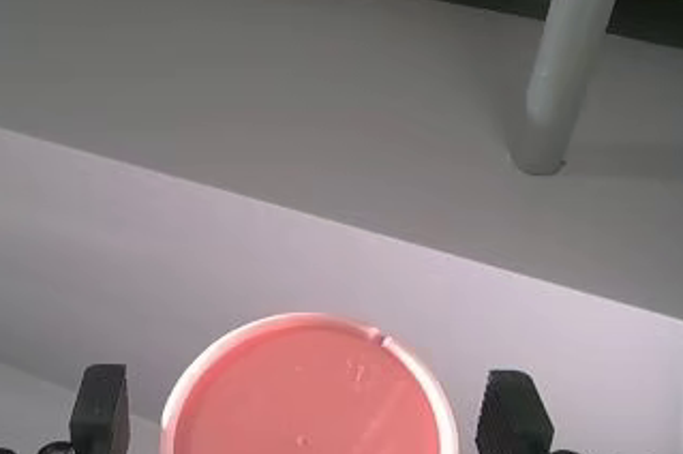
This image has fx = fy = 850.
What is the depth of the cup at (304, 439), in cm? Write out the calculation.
True size: about 5.3 cm
Edges: (161, 439), (459, 441)
Size in pixels = sqrt((459 - 161)^2 + (441 - 439)^2) = 298 px
Depth = focal length * true size / size in pixels = 850 * 5.3 / 298 = 15.1 cm
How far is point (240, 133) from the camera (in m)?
0.815
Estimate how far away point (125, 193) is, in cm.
82.7
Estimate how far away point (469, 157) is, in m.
0.786
